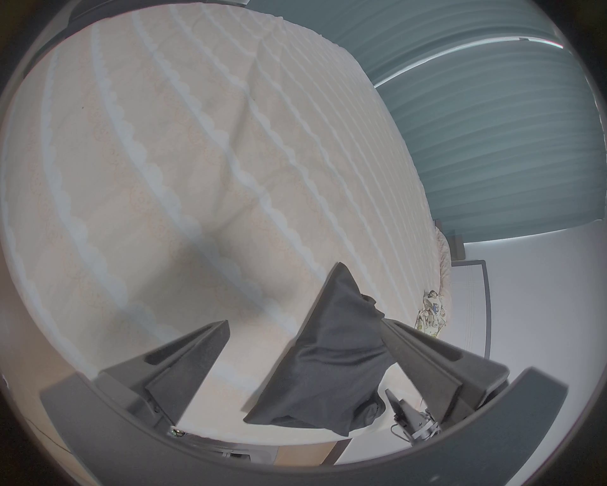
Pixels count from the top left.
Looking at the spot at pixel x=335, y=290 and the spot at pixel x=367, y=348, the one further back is the spot at pixel x=367, y=348.
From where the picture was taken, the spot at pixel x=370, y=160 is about 0.388 metres away.
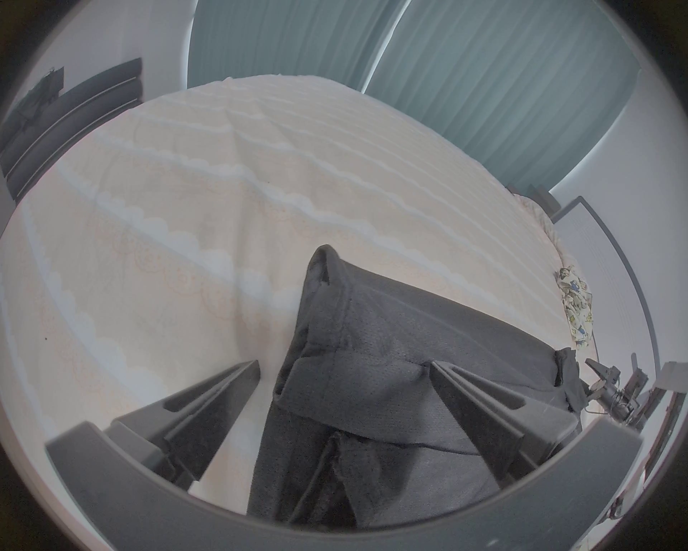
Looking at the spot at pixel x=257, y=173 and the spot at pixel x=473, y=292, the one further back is the spot at pixel x=473, y=292.
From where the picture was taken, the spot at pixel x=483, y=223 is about 0.298 metres away.
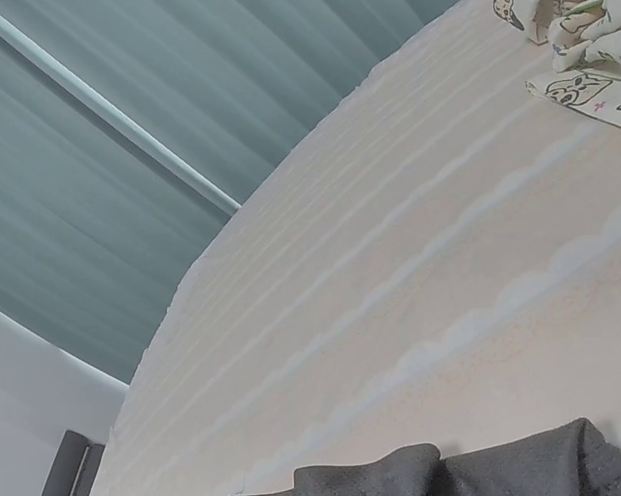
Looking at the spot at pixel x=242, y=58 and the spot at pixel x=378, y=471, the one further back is the spot at pixel x=242, y=58.
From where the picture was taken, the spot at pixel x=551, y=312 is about 0.124 metres away.
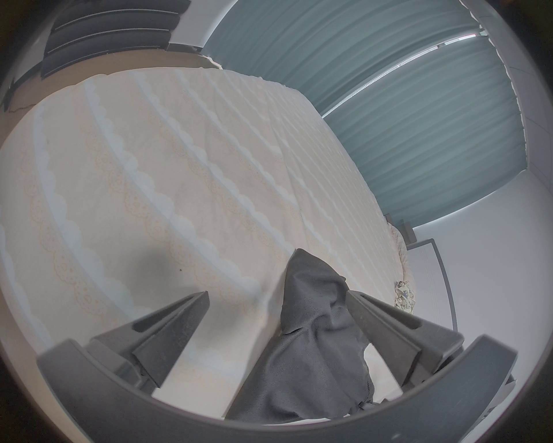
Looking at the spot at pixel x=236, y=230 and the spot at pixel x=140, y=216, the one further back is the spot at pixel x=236, y=230.
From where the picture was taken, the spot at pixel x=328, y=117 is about 1.206 metres away.
